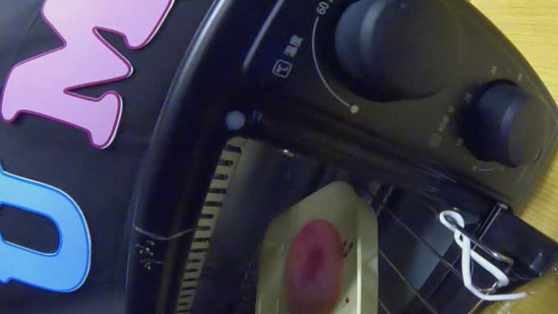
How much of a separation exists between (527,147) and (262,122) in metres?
0.101

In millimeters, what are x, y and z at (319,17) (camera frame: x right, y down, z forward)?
(9, -43, 79)

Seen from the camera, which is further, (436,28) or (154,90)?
(154,90)

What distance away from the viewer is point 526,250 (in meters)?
0.114

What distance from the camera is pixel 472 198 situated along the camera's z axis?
4.86 inches

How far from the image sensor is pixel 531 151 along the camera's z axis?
0.101m

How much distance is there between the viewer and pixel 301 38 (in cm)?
8.0

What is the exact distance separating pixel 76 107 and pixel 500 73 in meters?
0.642

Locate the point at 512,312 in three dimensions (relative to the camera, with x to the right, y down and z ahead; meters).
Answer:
(0.133, 0.103, 0.130)

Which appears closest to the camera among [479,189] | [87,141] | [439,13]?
[439,13]

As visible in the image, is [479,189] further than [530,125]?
Yes

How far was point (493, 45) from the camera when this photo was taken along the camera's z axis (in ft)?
0.317

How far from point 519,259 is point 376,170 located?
97 mm

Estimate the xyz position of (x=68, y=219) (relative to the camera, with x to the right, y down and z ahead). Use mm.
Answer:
(-446, 125, 554)

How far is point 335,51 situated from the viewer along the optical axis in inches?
3.28

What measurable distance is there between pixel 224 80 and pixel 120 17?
59.7 centimetres

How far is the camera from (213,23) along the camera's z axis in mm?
75

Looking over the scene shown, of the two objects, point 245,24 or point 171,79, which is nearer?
point 245,24

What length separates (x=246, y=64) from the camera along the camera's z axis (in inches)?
3.13

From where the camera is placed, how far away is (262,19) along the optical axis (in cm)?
7.6

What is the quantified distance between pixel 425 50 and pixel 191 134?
0.068 meters

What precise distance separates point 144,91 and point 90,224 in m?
0.317

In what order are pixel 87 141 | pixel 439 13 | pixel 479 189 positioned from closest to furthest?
pixel 439 13 → pixel 479 189 → pixel 87 141
